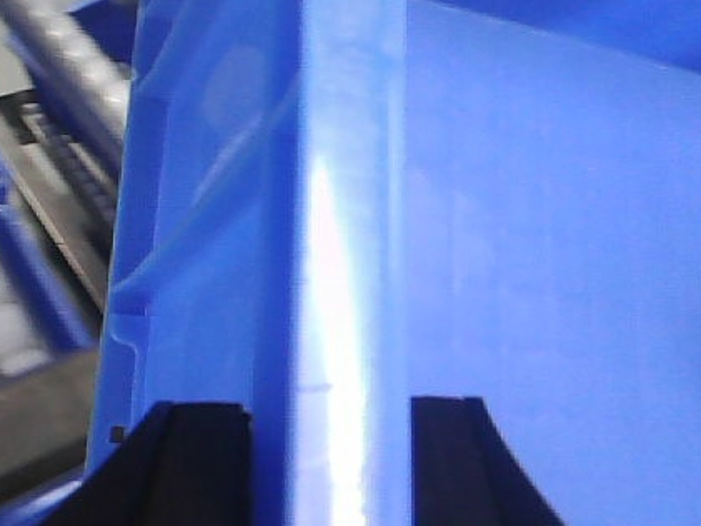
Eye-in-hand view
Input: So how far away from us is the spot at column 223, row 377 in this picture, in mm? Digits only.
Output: 143
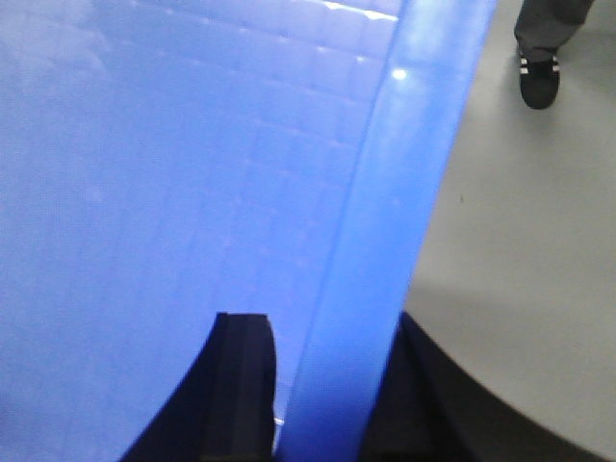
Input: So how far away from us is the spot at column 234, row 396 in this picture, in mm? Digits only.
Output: 82
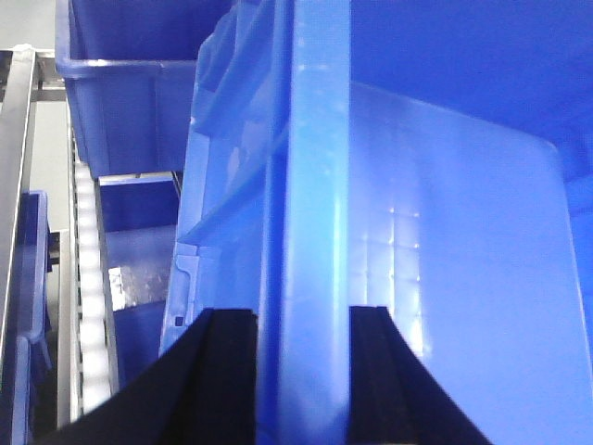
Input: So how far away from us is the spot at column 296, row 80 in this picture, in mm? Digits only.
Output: 119
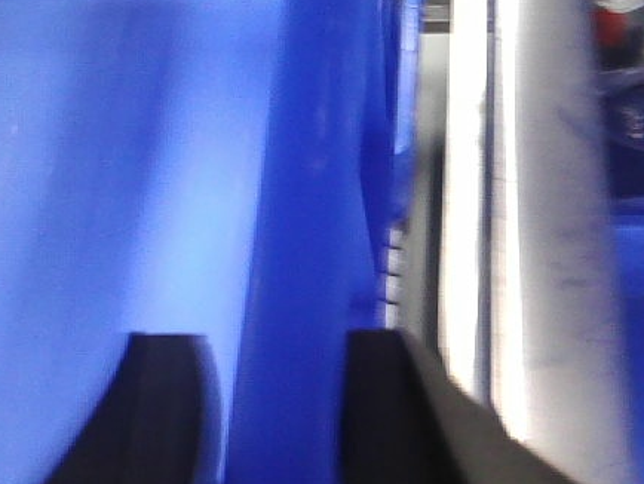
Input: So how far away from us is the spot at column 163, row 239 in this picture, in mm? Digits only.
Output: 286
